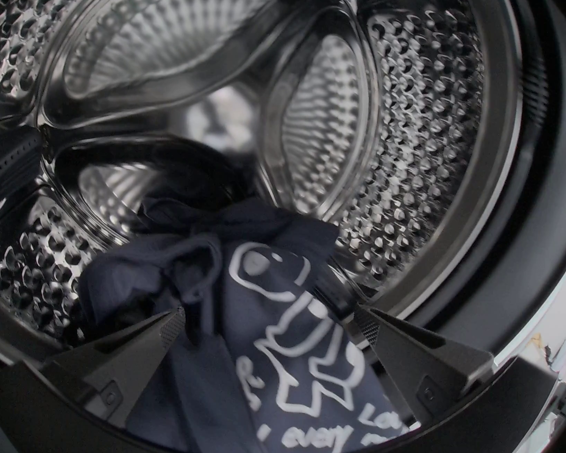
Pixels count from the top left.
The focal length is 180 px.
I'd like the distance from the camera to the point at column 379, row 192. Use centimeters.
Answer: The camera is 24.7 cm from the point at column 379, row 192.
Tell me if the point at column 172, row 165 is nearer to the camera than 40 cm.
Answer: Yes
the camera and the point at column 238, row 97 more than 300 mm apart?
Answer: No
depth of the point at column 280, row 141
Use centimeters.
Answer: Depth: 20.2 cm.
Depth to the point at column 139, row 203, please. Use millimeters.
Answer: The point at column 139, row 203 sits about 195 mm away.
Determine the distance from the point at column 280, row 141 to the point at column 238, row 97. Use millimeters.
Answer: Roughly 71 mm in a straight line.
